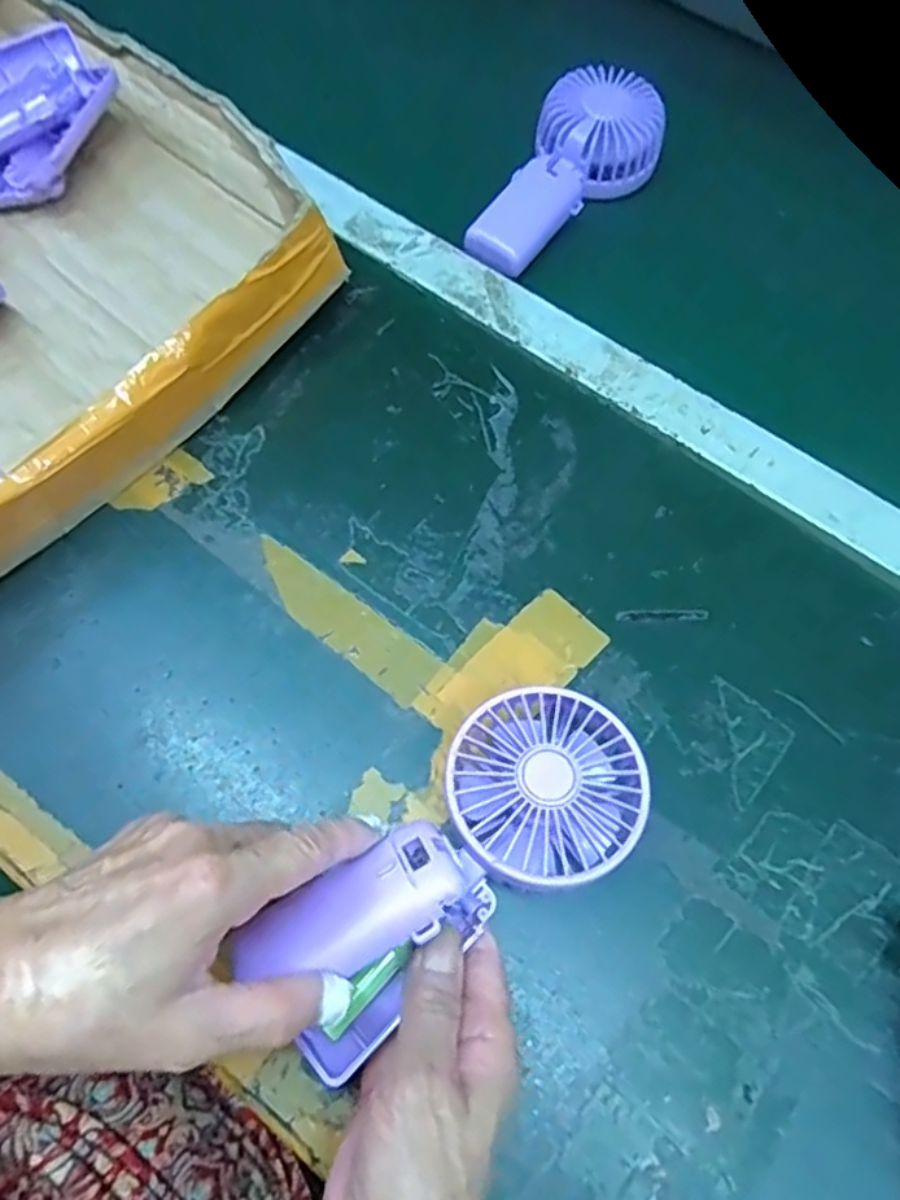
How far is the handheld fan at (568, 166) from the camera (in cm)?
51.5
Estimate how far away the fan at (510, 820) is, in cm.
31.3
